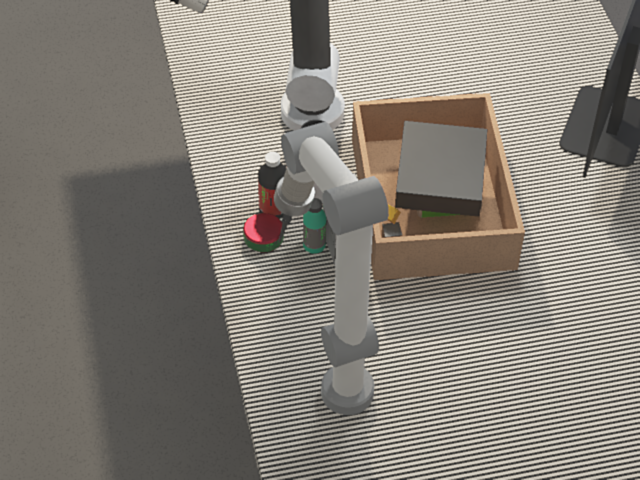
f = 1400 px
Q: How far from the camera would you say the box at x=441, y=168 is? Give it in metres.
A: 2.90
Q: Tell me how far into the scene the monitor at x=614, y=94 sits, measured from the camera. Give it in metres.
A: 3.06
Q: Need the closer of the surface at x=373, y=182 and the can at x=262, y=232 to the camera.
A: surface at x=373, y=182
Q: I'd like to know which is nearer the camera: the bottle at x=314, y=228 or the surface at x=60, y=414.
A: bottle at x=314, y=228
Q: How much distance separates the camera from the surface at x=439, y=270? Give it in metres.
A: 2.87
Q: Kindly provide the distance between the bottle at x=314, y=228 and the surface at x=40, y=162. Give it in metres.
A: 1.47
